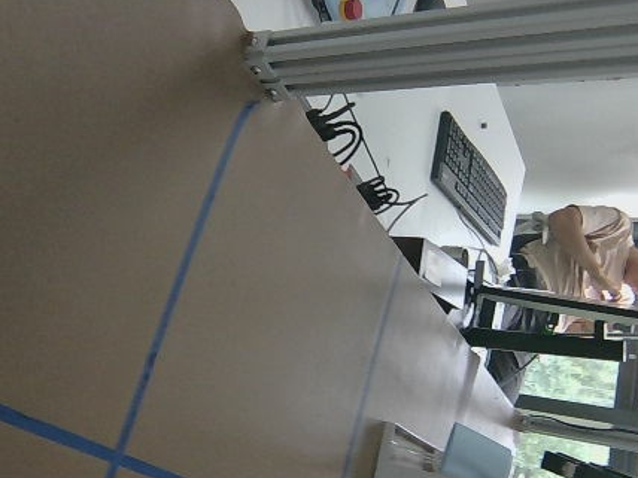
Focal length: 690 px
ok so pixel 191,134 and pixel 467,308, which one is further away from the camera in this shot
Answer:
Pixel 467,308
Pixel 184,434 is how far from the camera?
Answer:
Roughly 23.9 inches
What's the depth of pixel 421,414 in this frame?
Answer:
Roughly 42.7 inches
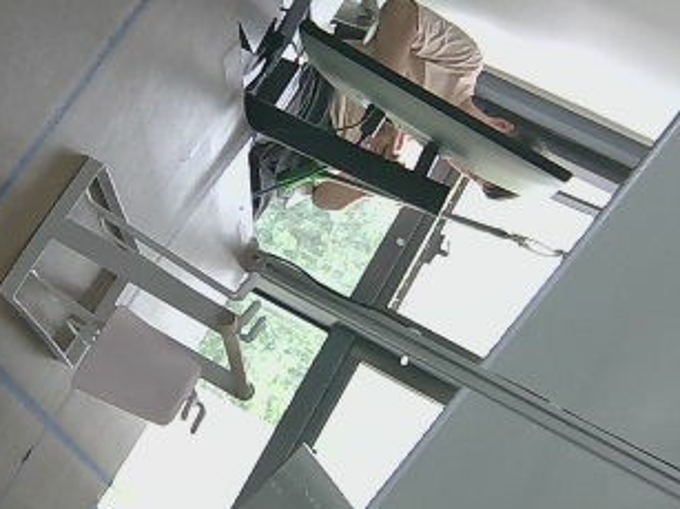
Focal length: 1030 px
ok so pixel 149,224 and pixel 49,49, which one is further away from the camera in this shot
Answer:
Pixel 149,224
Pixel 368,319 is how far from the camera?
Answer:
Roughly 58.1 inches
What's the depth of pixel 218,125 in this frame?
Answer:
Roughly 42.7 inches
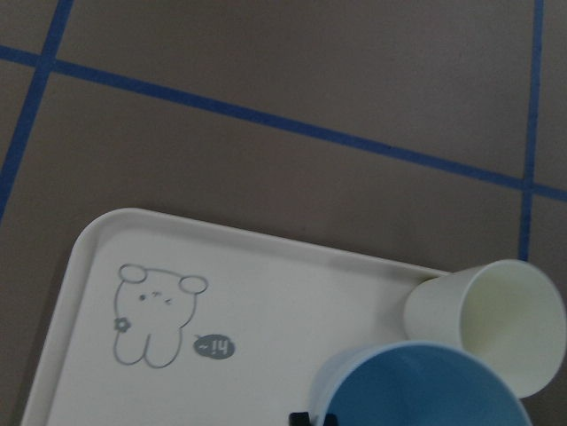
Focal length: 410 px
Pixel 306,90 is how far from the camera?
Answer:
Roughly 13.1 inches
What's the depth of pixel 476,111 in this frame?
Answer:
Roughly 14.3 inches
